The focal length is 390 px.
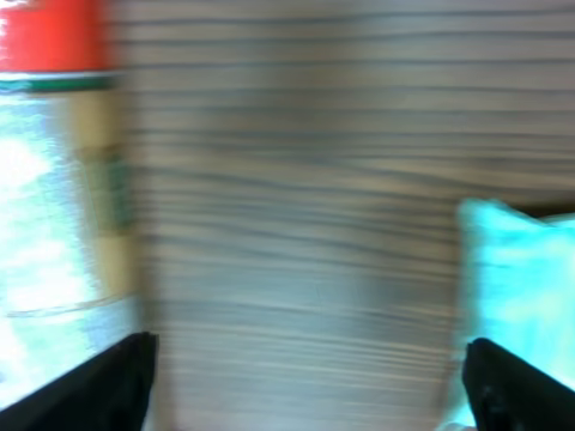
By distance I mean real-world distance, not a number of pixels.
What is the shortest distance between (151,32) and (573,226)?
0.178 meters

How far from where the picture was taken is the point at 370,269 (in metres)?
0.170

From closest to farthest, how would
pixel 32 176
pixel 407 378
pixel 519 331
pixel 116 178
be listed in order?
1. pixel 32 176
2. pixel 116 178
3. pixel 519 331
4. pixel 407 378

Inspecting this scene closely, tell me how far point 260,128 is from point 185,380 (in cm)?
13.7

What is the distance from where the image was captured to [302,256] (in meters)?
0.169

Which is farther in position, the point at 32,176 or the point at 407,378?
the point at 407,378

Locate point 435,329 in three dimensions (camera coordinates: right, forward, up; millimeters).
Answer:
(71, 181, -55)

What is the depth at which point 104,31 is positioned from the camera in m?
0.134

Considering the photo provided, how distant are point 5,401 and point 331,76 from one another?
18.7 centimetres

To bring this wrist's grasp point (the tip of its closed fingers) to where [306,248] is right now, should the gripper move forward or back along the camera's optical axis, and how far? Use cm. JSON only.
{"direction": "forward", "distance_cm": 7.2}

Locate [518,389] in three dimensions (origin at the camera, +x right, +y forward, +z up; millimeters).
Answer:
(42, 69, -32)

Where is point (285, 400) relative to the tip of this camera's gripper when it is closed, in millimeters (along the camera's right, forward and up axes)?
(-6, 111, -64)

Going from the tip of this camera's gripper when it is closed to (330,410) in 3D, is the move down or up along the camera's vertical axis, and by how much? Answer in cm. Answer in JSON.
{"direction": "down", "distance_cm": 7.0}

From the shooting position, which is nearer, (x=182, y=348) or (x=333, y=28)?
(x=333, y=28)

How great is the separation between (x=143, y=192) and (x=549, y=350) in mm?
196

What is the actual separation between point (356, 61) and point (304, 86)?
0.020 m

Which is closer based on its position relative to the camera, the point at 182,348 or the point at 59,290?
the point at 59,290

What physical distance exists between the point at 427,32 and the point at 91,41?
11.1 cm

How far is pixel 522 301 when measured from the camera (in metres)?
0.167

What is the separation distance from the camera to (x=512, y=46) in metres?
0.130

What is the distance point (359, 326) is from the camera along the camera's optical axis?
7.20 inches

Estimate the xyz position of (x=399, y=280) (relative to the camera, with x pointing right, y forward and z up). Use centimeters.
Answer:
(5.0, 17.1, -2.9)

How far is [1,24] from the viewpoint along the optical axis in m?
0.109

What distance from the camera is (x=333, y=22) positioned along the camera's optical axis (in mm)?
131

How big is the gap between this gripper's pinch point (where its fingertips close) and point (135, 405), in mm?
40

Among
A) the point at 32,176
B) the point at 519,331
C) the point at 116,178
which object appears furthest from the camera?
the point at 519,331

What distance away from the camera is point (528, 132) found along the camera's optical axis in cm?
14.1
